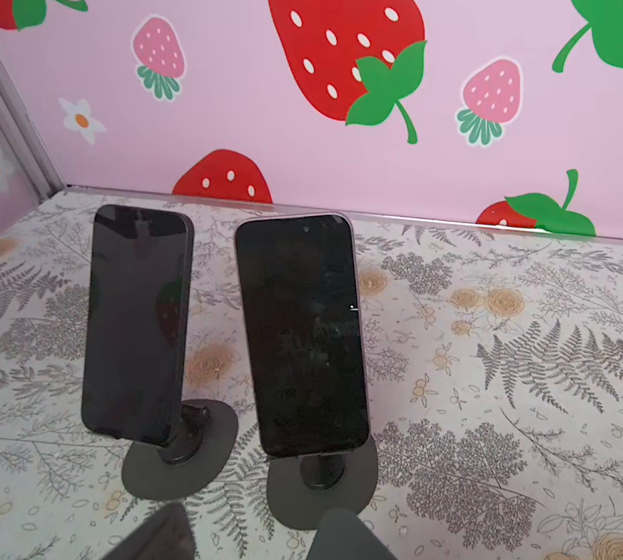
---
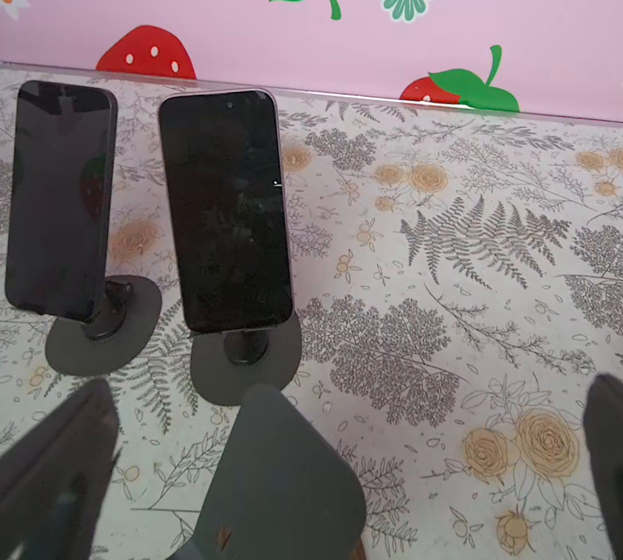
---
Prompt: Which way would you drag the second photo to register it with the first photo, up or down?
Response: Down.

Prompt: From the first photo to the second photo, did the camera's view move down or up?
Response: Down.

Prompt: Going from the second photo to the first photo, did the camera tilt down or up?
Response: Up.

